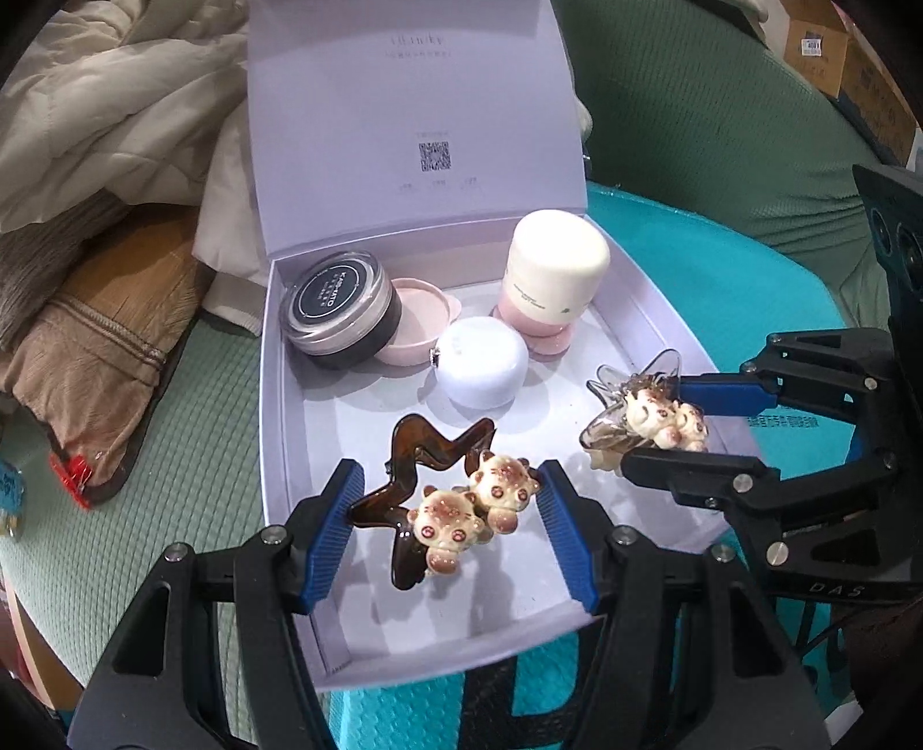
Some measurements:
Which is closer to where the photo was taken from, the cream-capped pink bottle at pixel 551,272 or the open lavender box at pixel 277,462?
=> open lavender box
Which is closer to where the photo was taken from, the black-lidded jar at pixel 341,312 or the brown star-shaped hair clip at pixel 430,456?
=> brown star-shaped hair clip
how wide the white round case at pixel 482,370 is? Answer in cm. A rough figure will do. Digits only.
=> 5
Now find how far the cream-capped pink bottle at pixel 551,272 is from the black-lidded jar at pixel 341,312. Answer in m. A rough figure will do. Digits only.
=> 0.11
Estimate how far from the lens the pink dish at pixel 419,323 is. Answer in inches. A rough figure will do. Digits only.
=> 8
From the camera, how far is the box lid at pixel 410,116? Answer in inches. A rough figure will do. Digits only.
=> 8
